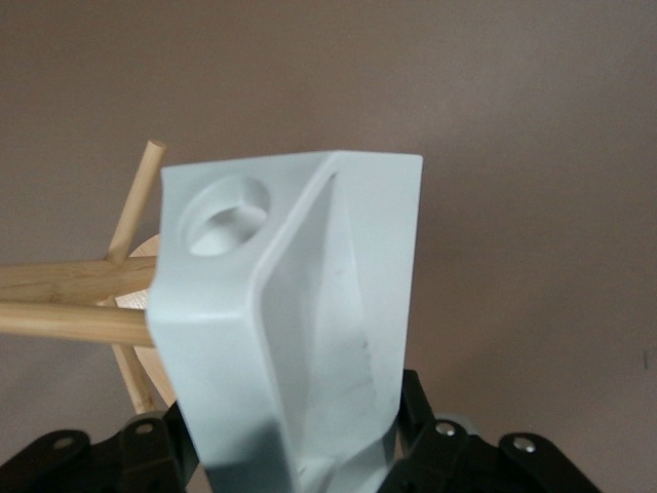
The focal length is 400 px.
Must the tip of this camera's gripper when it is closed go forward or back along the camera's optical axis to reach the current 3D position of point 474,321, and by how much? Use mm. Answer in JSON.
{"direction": "forward", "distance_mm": 238}

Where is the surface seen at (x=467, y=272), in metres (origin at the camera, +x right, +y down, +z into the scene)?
(0.137, 0.022, 0.401)

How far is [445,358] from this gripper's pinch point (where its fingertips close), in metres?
0.270

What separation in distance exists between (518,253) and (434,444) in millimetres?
347

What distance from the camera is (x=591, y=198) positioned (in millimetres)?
415

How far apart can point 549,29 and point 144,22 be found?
40.4cm

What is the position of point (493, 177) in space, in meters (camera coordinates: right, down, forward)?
(0.165, -0.075, 0.404)

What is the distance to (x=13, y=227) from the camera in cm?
35.5

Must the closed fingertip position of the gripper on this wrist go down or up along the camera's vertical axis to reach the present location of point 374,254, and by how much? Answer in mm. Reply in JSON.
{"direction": "up", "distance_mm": 61}

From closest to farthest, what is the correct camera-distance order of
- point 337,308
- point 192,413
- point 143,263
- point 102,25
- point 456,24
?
point 192,413, point 337,308, point 143,263, point 102,25, point 456,24

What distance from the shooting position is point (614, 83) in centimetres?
41.7

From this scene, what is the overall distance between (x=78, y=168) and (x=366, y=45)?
29.6 cm

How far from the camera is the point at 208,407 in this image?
3.50 inches

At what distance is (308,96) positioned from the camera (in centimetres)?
38.3

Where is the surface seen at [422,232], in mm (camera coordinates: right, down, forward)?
(90, -18, 396)

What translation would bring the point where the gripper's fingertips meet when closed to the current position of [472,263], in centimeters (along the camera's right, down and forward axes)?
(15.3, -5.0, 23.8)

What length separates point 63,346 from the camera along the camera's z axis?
14.19 inches

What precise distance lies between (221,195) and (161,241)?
19 mm

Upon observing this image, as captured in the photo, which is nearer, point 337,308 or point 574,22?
point 337,308

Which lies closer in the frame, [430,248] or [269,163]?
[269,163]

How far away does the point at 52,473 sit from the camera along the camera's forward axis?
0.304 ft

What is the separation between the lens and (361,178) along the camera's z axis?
0.119 m

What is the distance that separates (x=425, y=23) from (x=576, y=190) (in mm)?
232

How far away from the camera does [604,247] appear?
0.417 m

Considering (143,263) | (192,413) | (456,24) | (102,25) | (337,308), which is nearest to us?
(192,413)

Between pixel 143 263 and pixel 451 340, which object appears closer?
pixel 143 263

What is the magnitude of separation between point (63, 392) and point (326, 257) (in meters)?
0.370
